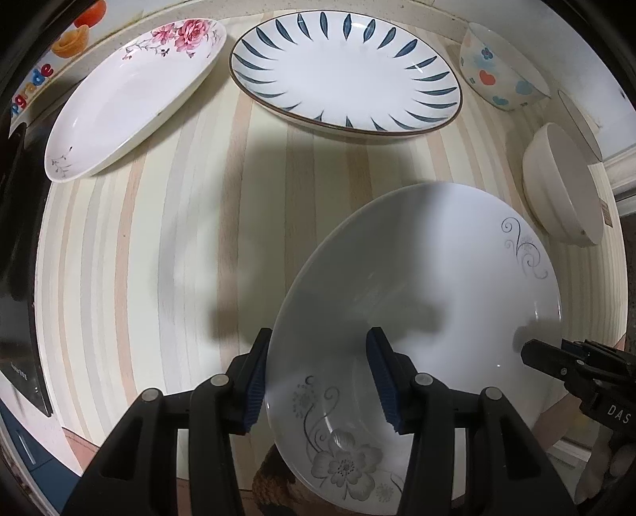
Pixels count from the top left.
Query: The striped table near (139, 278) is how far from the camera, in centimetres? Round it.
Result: 14 centimetres
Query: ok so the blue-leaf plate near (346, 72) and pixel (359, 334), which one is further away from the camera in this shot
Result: the blue-leaf plate near (346, 72)
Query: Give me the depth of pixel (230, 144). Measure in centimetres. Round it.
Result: 15 centimetres
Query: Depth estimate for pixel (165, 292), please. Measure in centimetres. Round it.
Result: 14 centimetres
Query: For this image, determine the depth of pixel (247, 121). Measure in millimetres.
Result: 157 millimetres
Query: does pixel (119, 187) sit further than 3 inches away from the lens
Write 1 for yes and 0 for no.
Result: 1
